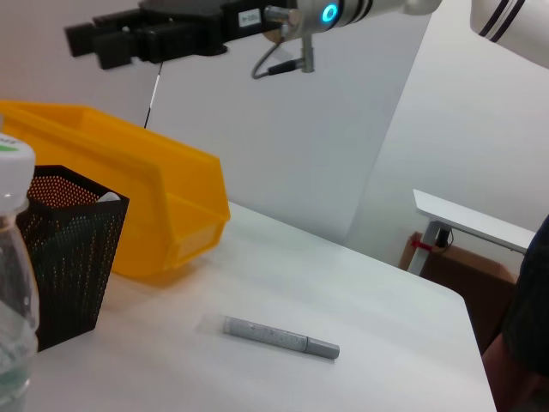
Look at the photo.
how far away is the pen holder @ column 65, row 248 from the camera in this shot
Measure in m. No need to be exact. 0.34 metres.
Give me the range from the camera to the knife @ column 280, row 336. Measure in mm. Depth: 477 millimetres.
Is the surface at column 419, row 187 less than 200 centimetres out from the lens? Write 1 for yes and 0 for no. 0
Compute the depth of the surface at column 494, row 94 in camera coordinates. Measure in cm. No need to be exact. Approximately 248 centimetres.
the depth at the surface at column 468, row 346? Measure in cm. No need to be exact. I'd estimate 62 centimetres.
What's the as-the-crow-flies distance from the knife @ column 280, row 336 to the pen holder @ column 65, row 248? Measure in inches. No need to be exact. It's about 9 inches.
